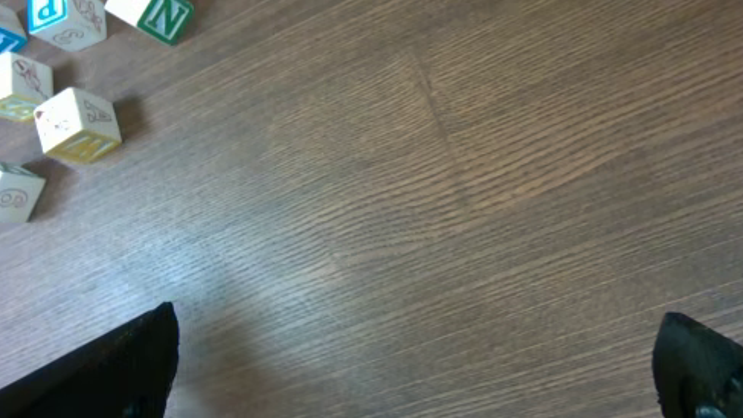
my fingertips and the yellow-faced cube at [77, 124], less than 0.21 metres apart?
No.
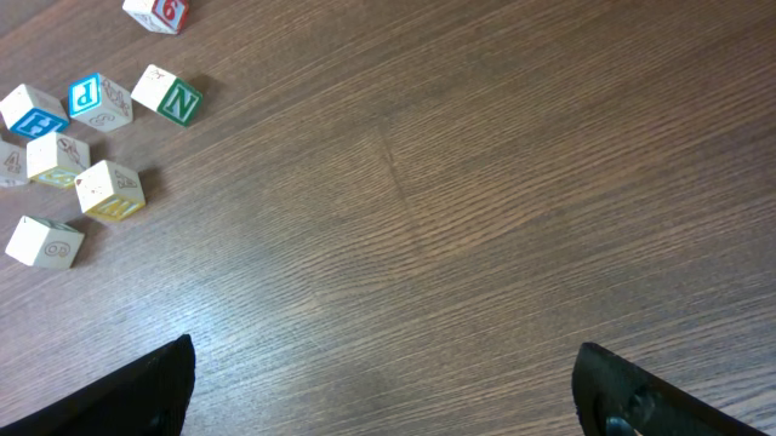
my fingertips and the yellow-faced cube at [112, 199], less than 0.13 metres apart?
No.
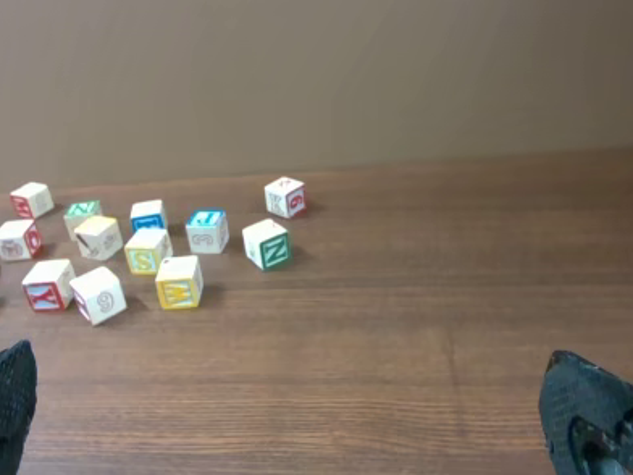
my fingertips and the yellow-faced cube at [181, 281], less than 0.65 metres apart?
Yes.
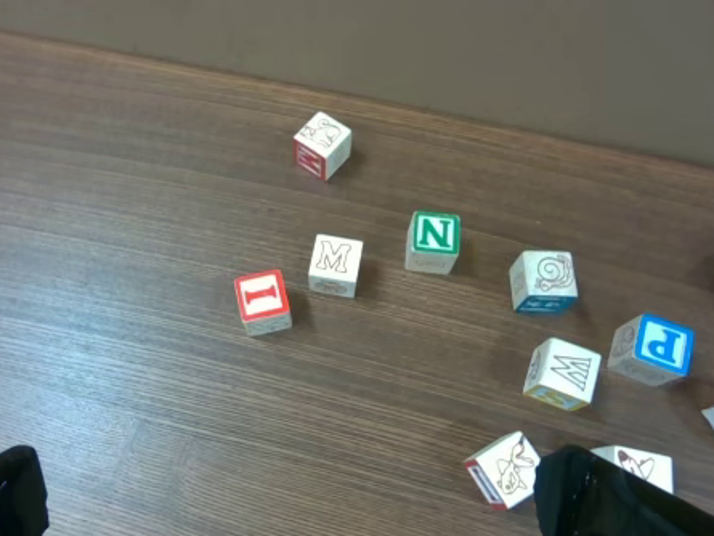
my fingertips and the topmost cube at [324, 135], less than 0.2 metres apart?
No.
